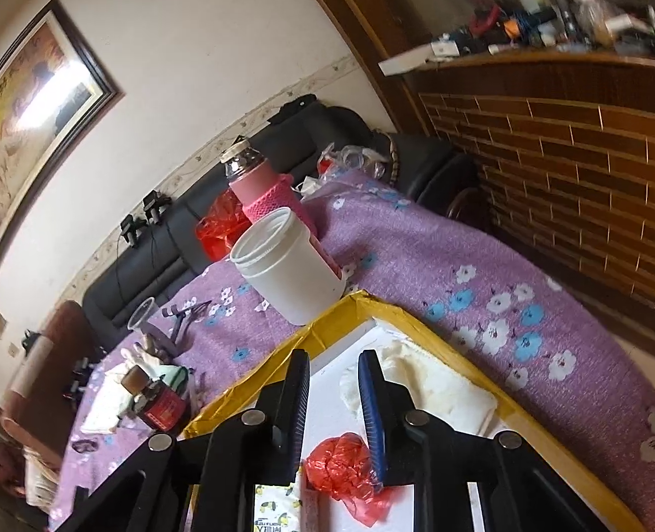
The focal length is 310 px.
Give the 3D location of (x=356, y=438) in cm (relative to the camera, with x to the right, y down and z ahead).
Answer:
(1.9, 11.4, 18.1)

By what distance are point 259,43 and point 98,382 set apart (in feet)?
5.400

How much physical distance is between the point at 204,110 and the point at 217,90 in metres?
0.124

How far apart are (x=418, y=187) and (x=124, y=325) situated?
1.582 m

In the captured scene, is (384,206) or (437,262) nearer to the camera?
(437,262)

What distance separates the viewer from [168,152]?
1.404 metres

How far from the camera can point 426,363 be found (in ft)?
0.712

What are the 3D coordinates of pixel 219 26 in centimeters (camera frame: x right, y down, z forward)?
(-56.8, -126.7, 117.5)

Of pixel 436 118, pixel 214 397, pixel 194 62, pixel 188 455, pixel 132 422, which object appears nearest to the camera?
pixel 188 455

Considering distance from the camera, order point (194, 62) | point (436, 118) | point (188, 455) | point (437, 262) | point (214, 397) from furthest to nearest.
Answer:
1. point (194, 62)
2. point (436, 118)
3. point (214, 397)
4. point (437, 262)
5. point (188, 455)

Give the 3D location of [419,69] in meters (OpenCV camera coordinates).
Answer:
(0.316, -0.682, 0.872)

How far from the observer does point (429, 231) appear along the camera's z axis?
0.310 meters

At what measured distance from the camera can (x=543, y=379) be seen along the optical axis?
150mm

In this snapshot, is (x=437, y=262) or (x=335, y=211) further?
(x=335, y=211)

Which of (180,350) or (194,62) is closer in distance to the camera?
(180,350)

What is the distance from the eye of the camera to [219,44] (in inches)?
48.29

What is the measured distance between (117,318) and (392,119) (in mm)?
1805

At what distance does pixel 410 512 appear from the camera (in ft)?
0.466

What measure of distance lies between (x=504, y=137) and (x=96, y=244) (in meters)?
2.030

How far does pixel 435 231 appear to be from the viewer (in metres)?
0.307

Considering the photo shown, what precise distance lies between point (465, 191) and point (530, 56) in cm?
60.7

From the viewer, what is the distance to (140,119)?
4.177ft

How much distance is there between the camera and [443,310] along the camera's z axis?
24.1 cm
